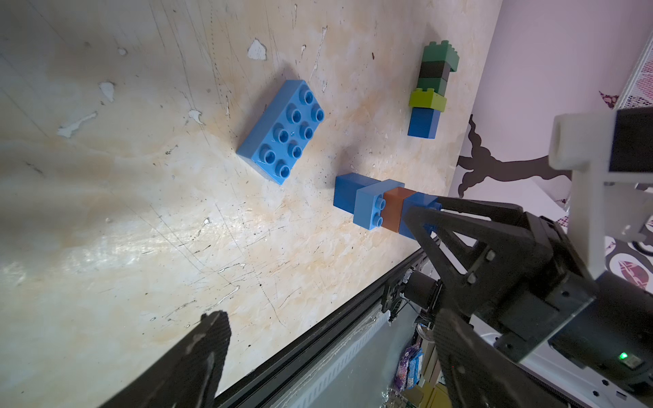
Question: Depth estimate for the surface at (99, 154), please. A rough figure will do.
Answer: Looks like 4 in.

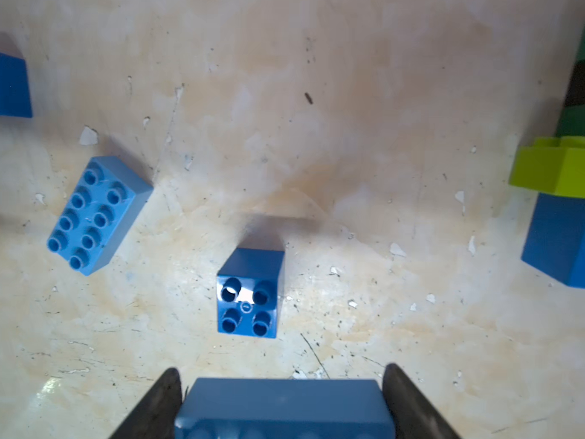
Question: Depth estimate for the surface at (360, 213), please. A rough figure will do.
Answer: Looks like 7 in.

